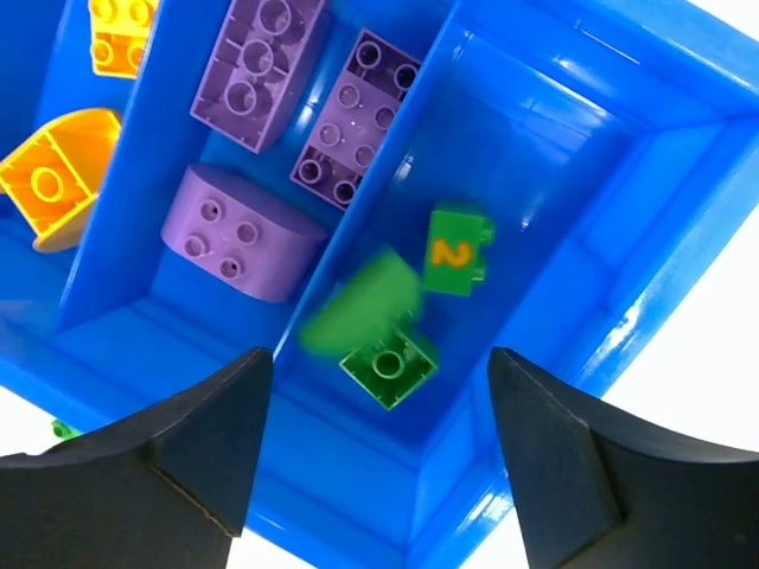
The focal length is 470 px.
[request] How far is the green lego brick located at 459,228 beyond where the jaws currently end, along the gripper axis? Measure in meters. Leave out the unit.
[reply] 0.051
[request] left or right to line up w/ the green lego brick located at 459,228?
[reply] right
